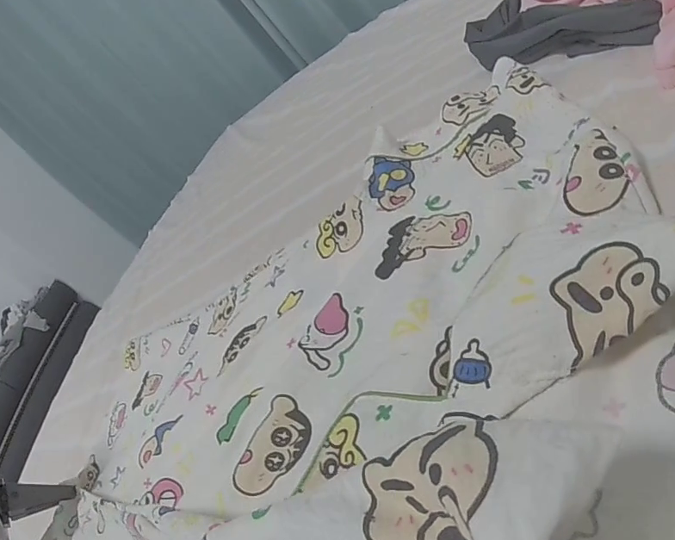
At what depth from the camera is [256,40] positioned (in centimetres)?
159.4

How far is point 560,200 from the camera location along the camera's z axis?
169mm

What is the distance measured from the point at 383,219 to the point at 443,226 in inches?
2.47

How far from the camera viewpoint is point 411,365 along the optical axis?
188mm

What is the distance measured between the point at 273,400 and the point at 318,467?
72 millimetres

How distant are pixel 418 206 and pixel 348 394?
0.125 m

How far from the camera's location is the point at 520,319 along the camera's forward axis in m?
0.145

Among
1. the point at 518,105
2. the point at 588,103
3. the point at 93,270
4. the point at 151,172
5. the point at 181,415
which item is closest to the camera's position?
the point at 588,103

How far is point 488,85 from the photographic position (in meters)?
0.353

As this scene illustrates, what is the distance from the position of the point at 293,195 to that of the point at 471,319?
36.3 centimetres

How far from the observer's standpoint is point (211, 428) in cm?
29.5

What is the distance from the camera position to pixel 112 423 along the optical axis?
483 mm

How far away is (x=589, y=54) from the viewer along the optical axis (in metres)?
0.280

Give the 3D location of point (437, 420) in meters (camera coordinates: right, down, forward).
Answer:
(0.037, 0.058, 0.163)

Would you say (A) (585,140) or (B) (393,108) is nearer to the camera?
(A) (585,140)

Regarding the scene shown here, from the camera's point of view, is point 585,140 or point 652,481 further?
point 585,140

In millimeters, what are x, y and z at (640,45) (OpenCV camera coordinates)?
(195, -166, 245)

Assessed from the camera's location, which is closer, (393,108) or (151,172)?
(393,108)

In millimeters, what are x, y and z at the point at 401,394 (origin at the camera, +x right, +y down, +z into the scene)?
(25, 52, 182)

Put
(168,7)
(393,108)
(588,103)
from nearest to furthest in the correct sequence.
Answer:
(588,103) → (393,108) → (168,7)

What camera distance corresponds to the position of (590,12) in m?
0.260

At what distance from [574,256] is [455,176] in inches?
5.29

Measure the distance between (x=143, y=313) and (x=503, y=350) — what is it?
64.0 cm
